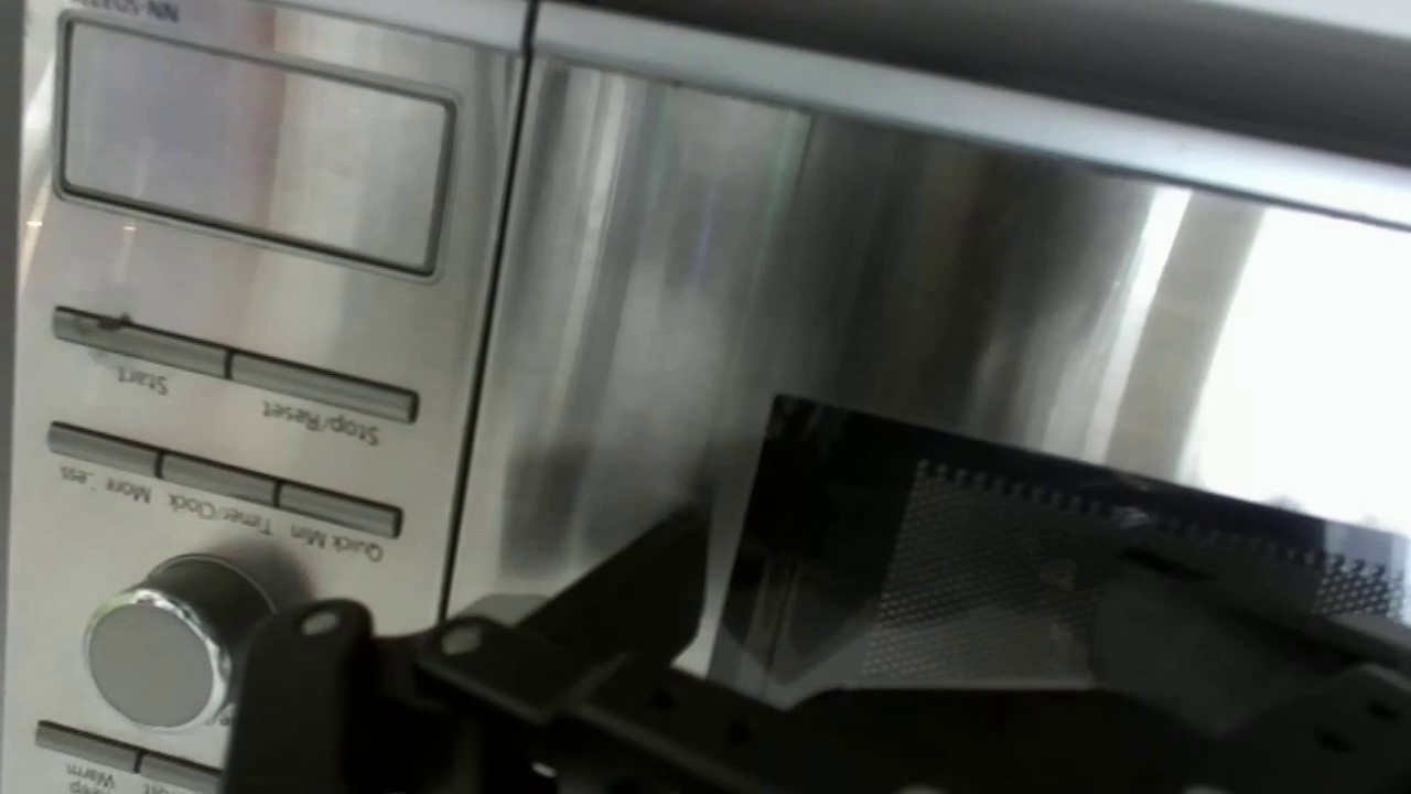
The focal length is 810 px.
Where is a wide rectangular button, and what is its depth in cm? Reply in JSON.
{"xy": [85, 329], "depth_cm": 14.3}
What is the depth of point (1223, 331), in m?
0.126
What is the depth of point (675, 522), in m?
0.136
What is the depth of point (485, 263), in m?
0.133
